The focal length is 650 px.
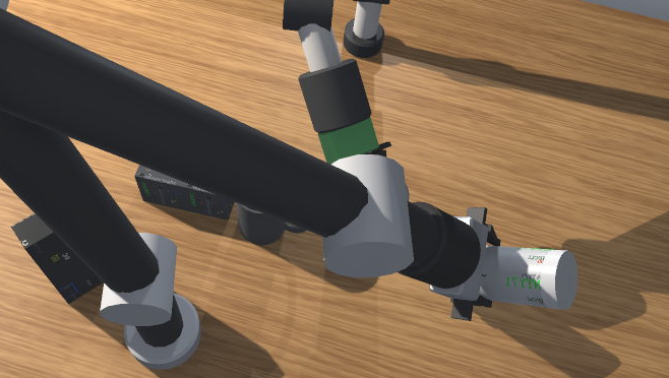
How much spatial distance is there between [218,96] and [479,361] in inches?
22.41

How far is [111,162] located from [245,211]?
261 millimetres

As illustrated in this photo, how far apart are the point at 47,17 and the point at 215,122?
82.3cm

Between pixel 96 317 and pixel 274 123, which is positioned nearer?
pixel 96 317

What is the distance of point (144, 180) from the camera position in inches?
34.73

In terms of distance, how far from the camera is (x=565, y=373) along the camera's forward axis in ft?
2.843

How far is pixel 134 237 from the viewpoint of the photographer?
0.593 m

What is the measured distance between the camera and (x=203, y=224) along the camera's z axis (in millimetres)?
930

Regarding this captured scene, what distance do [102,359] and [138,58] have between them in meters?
0.503

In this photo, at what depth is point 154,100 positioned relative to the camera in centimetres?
40.4

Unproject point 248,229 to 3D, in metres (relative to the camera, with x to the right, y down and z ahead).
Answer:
(-0.118, 0.055, 0.886)

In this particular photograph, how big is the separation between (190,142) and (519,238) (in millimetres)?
666

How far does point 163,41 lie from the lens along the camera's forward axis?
1.094 metres

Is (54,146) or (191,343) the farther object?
(191,343)

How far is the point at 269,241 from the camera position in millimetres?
915

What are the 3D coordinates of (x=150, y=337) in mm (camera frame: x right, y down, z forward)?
(-219, 178, 767)

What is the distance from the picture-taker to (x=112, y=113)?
15.27 inches

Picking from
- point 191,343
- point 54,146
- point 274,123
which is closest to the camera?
point 54,146

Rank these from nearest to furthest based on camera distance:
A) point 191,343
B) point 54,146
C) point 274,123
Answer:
point 54,146 → point 191,343 → point 274,123

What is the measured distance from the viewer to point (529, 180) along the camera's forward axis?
3.334 ft

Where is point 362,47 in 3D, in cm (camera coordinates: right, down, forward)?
(4.7, -23.8, 108.5)

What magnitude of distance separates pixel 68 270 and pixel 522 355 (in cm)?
60.0
